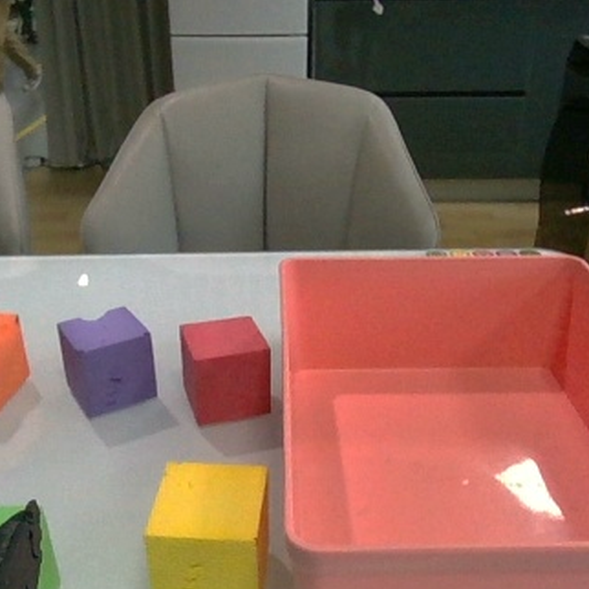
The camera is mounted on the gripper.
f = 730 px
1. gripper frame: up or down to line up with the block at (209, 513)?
down
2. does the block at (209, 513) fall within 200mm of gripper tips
no
